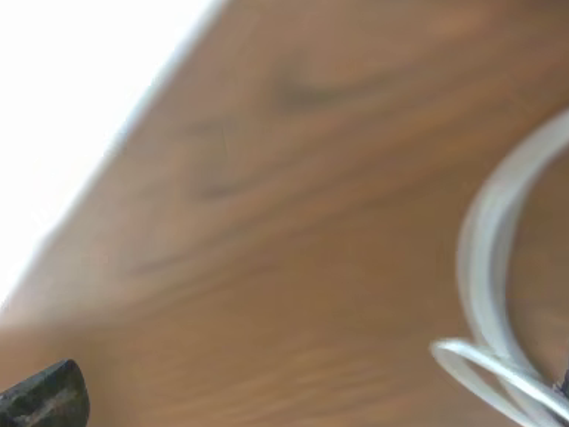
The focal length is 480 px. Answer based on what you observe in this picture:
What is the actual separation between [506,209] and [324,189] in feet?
0.32

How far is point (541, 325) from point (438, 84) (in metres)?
0.10

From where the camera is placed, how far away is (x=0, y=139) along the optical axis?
1.236ft

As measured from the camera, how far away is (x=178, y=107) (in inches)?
14.59

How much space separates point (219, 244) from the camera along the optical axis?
333mm

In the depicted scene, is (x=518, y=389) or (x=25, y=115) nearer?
(x=518, y=389)

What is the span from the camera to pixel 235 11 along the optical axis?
0.30 meters

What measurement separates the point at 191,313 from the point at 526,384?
257 mm

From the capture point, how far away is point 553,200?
162mm

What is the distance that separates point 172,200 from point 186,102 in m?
0.08

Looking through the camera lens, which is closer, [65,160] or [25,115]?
[25,115]

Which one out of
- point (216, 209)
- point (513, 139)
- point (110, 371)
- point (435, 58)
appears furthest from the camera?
point (110, 371)

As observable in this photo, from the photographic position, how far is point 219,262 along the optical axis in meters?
0.33

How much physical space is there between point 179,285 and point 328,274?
17.0 centimetres

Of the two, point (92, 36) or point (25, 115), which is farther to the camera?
point (25, 115)

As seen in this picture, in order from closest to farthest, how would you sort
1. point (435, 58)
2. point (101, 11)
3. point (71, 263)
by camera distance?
point (435, 58) < point (101, 11) < point (71, 263)

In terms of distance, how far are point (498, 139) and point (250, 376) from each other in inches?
8.46

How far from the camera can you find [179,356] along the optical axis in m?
0.39

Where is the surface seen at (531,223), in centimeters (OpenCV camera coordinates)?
(8.9, 0.4, 16.8)

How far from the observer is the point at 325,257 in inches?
9.90

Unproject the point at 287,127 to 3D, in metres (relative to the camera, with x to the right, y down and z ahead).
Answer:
(0.002, -0.048, 0.273)

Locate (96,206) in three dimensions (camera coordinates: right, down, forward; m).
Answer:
(-0.198, -0.007, 0.519)

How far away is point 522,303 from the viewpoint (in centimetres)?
17.1
